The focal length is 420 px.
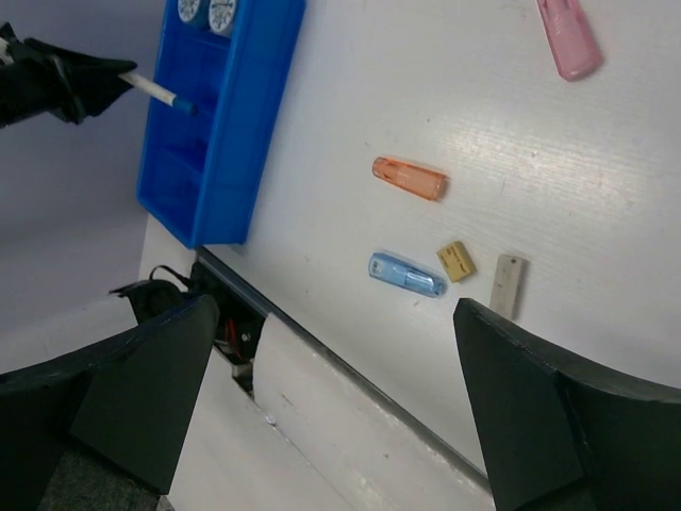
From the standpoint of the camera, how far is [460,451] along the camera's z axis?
0.390 metres

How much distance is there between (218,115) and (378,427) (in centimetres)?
39.9

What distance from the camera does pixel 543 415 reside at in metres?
0.082

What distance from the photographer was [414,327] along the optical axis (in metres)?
0.419

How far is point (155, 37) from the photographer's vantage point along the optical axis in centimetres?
69.0

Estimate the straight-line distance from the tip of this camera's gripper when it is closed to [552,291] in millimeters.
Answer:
246

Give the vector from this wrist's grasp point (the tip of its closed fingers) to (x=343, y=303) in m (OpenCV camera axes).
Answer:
(-0.002, 0.040, 0.334)

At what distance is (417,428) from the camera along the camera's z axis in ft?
1.377

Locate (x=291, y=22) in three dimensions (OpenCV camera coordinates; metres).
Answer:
(-0.072, -0.280, 0.505)

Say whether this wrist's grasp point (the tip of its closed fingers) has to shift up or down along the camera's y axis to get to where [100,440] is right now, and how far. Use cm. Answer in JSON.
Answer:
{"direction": "down", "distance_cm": 1.8}

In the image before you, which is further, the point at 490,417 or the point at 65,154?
the point at 65,154

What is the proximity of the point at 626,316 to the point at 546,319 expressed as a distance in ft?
0.182

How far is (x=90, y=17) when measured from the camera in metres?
0.622

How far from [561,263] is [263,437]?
473 mm

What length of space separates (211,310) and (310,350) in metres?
0.382

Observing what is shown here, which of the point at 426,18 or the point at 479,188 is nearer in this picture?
the point at 479,188

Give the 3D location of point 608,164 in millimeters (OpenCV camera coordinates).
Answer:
(188, -64, 302)

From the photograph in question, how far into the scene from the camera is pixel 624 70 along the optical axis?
0.293m

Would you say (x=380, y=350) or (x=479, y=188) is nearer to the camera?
(x=479, y=188)

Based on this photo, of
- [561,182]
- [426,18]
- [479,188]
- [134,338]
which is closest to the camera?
[134,338]

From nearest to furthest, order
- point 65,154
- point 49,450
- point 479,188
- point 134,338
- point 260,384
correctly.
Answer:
1. point 49,450
2. point 134,338
3. point 479,188
4. point 260,384
5. point 65,154

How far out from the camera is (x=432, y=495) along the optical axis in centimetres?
40.6

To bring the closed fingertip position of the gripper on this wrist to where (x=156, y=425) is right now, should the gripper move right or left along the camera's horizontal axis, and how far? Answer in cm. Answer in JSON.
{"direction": "left", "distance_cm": 4.3}

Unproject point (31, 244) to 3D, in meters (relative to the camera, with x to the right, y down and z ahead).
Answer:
(-0.531, -0.014, 0.688)

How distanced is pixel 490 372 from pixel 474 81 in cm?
32.4

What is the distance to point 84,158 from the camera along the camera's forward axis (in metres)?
0.689

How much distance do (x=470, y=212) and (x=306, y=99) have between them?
0.262 m
